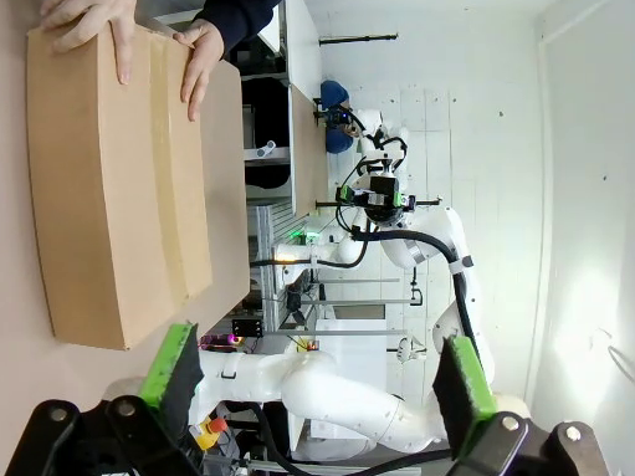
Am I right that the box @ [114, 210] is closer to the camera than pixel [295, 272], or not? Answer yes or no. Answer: Yes
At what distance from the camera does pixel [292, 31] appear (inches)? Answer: Somewhere near 73.0 inches.
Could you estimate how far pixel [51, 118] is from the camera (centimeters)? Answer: 39.4 centimeters.
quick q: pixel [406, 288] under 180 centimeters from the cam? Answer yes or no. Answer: No
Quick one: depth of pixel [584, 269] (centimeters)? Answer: Around 264.4 centimeters.
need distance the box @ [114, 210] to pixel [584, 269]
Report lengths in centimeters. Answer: Just about 298.9 centimeters.
